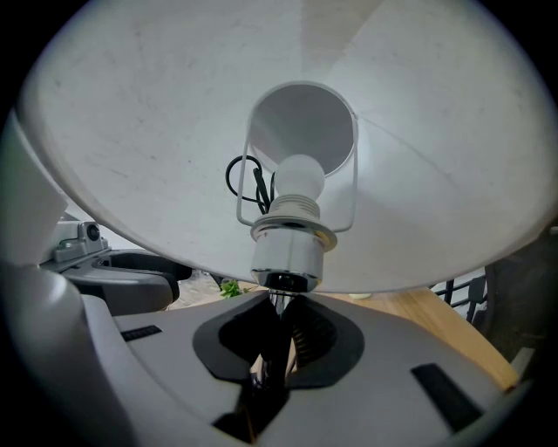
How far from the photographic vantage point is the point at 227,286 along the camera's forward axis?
792 mm
